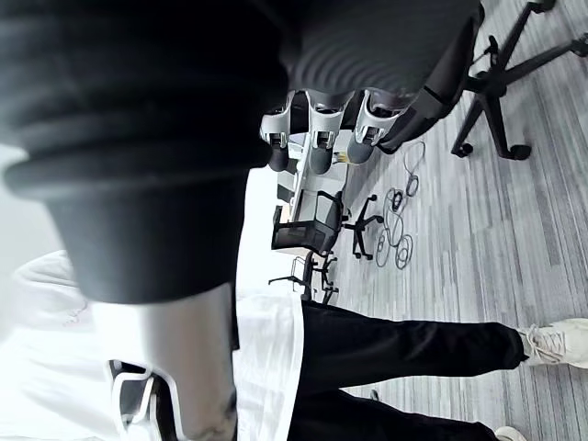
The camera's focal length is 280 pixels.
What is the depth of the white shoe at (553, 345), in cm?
70.3
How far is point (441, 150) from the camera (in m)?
1.450
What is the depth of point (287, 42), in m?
0.063
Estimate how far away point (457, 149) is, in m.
1.226
